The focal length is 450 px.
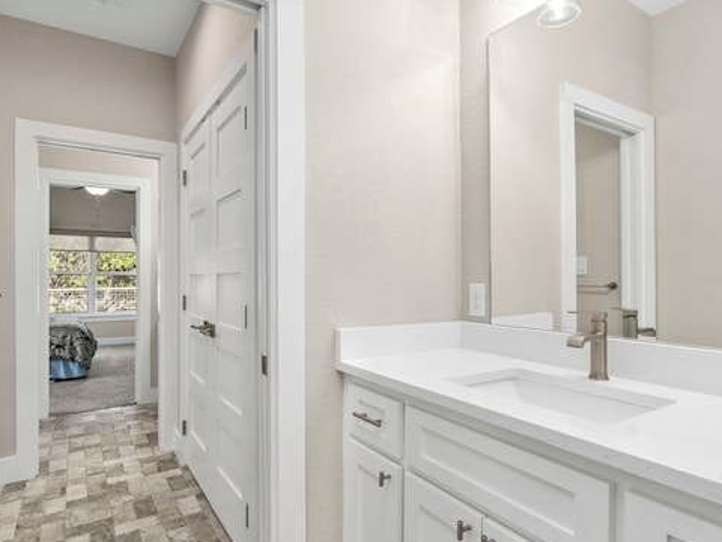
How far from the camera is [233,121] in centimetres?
198

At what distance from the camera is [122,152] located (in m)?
2.93

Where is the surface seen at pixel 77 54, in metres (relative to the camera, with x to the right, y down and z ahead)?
(-1.81, -1.37, 2.86)

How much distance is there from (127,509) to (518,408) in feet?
7.12

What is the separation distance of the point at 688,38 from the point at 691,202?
0.43 metres

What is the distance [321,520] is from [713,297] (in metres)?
1.28

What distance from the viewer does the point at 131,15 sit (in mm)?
2697

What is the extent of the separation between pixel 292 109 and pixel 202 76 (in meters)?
1.40

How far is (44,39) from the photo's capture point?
2.76m

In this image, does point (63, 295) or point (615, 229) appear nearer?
point (615, 229)

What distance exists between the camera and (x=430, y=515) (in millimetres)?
1111

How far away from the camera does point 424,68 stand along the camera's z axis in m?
1.70

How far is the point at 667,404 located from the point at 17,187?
3.23m

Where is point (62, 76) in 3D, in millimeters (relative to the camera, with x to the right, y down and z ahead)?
(-1863, -1212, 2788)

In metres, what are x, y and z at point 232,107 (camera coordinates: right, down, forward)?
(-0.57, -0.72, 1.99)

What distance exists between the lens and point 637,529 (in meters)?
0.71

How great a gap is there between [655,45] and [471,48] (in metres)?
0.67

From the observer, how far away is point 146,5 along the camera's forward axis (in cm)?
259

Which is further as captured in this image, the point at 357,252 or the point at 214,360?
the point at 214,360

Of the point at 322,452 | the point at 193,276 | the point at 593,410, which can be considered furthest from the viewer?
the point at 193,276

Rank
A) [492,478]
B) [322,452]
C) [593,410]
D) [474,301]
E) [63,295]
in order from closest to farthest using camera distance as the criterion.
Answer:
[492,478]
[593,410]
[322,452]
[474,301]
[63,295]

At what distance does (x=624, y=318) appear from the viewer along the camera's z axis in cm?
130

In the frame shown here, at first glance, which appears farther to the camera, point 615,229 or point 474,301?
point 474,301
